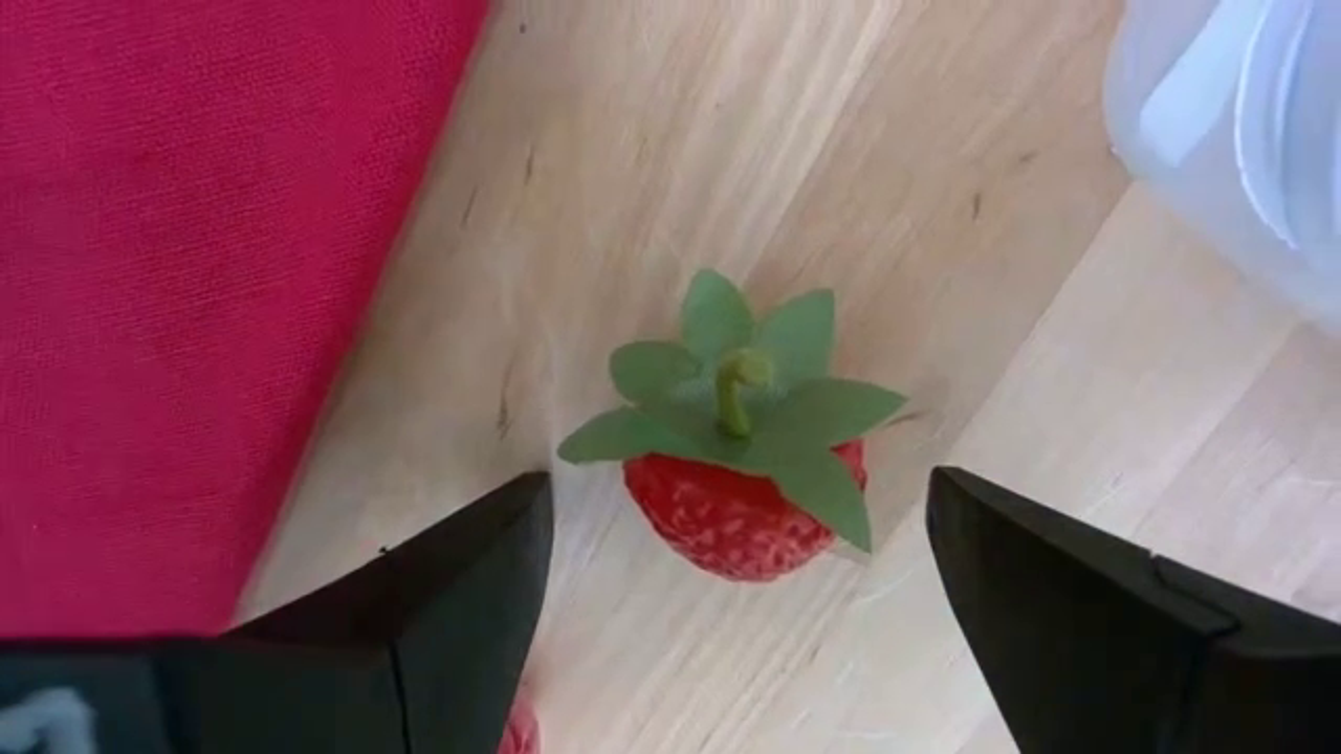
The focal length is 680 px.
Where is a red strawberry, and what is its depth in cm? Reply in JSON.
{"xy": [719, 512], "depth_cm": 8.1}
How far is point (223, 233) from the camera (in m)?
0.09
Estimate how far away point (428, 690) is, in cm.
6.5
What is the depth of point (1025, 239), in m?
0.10
